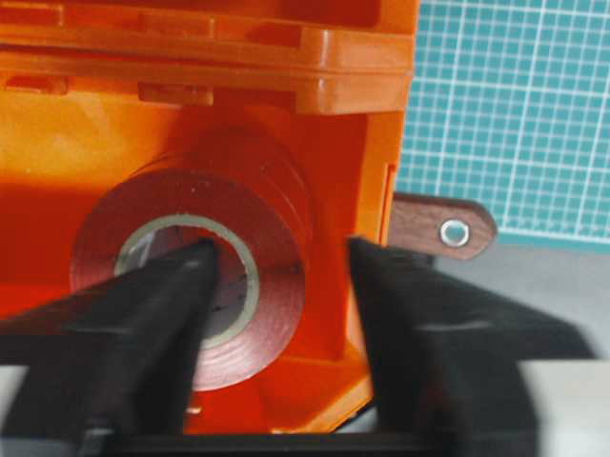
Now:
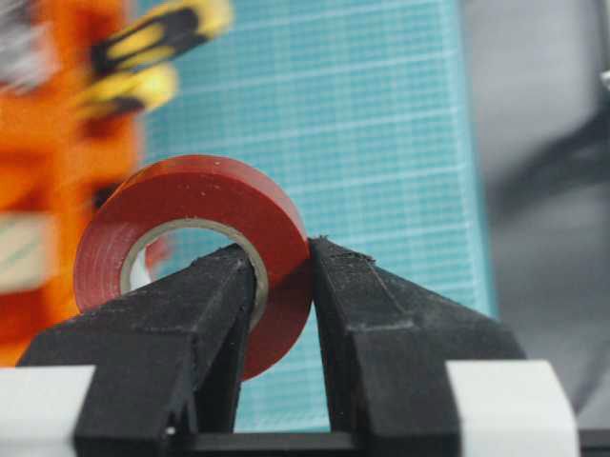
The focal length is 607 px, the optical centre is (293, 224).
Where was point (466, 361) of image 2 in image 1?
on the gripper
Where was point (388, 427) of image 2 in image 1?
on the gripper
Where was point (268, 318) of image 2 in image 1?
moved
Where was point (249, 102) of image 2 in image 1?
out of view
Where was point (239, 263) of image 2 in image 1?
on the gripper
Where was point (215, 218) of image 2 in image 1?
moved
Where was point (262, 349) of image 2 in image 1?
moved
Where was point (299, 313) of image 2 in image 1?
moved
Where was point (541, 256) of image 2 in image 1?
out of view
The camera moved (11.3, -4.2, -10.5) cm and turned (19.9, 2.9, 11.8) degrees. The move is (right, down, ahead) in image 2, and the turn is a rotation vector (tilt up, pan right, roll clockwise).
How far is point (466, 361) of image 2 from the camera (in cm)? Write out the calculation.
In image 1: it moves with the camera, so can't triangulate
Estimated depth ≈ 7.8 cm
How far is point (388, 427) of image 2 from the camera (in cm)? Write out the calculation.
In image 1: it moves with the camera, so can't triangulate
Estimated depth ≈ 6.6 cm
